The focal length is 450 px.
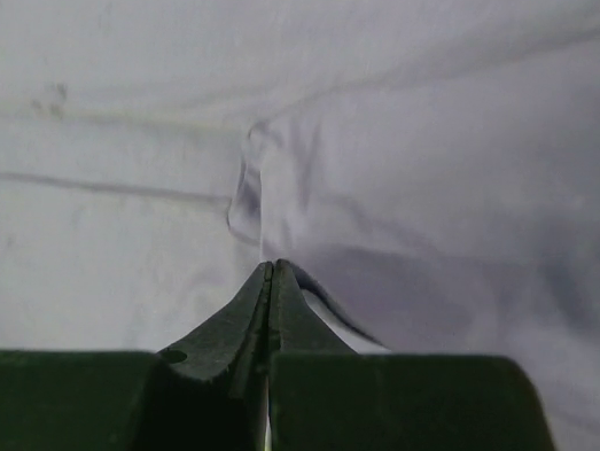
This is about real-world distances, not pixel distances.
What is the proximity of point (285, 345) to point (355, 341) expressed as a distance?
0.406 feet

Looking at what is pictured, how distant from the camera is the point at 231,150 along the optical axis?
202 millimetres

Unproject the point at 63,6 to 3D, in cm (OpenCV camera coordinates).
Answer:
(-11.2, -10.4, 20.8)

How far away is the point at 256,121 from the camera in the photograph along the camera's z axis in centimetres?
19.4

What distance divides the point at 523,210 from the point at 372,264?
0.204 ft

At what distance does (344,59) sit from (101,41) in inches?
4.58

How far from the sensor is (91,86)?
21.5cm

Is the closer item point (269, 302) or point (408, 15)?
point (269, 302)

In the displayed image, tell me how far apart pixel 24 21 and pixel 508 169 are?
0.766 feet

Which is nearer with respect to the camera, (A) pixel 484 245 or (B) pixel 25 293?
(A) pixel 484 245

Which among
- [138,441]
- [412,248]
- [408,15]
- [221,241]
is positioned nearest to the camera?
[138,441]

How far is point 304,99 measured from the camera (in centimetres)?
18.6

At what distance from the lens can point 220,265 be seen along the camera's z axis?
21.9 centimetres

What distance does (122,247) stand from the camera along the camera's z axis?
0.768 ft

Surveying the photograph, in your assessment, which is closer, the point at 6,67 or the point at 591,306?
the point at 591,306

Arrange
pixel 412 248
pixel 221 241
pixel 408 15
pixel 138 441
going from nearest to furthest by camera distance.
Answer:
pixel 138 441 → pixel 408 15 → pixel 412 248 → pixel 221 241

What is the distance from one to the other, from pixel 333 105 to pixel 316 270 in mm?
70

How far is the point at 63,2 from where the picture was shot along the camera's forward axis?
0.207 m

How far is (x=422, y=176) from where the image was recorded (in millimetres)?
180

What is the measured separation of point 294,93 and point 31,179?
0.157m

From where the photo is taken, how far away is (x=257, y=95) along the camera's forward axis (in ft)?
0.627

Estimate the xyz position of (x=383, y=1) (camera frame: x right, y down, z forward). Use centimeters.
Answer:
(3.1, -8.4, 16.8)

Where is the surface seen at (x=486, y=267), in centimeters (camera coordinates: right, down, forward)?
(7.5, 1.7, 18.2)
